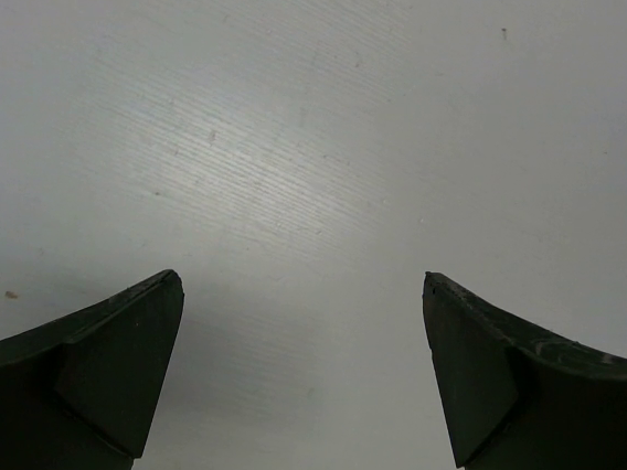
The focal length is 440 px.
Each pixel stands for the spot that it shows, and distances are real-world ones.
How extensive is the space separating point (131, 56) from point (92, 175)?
0.258ft

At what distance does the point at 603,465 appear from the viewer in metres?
0.059

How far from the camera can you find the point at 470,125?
34.8 centimetres

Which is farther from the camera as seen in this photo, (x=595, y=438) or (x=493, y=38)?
(x=493, y=38)

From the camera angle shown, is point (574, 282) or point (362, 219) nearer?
point (362, 219)

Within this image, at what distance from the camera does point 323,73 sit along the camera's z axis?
1.013 feet

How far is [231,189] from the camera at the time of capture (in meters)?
0.290

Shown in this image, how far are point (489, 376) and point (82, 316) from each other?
3.63 inches

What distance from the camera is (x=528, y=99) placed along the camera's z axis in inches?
14.42

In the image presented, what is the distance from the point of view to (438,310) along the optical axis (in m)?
0.128

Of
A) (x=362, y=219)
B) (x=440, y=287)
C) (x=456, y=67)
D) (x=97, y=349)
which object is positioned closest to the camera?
(x=97, y=349)

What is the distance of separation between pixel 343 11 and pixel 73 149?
207mm

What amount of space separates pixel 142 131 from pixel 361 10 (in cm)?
18.1

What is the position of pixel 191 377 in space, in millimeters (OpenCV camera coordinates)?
(-80, 94, 283)

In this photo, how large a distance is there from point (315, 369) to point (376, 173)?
5.88 inches

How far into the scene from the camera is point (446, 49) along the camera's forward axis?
340 millimetres

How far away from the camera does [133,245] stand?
271mm

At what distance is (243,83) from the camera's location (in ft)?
0.956

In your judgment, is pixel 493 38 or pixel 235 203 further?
pixel 493 38

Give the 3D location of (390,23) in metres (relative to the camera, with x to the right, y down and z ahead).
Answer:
(0.058, -0.160, 0.325)

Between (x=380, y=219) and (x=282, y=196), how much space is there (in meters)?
0.077

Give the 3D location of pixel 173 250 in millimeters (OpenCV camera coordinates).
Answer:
(-90, 10, 279)

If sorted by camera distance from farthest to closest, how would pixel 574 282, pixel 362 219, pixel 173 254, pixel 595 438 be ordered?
1. pixel 574 282
2. pixel 362 219
3. pixel 173 254
4. pixel 595 438
